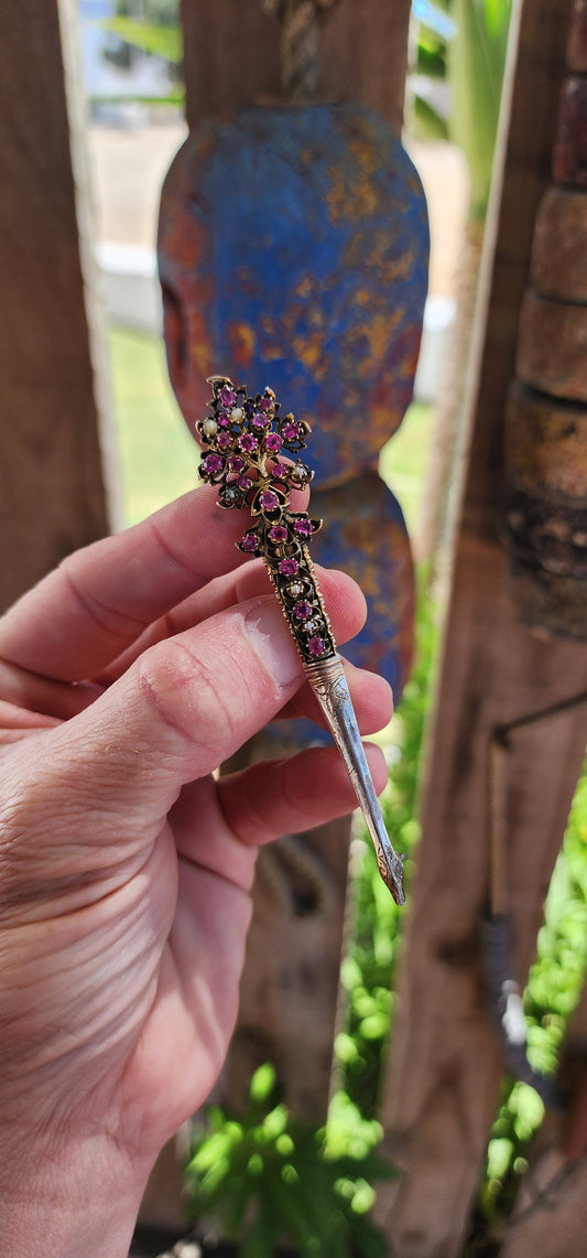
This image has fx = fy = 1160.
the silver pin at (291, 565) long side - 0.093 m
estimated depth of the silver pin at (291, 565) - 0.193 m
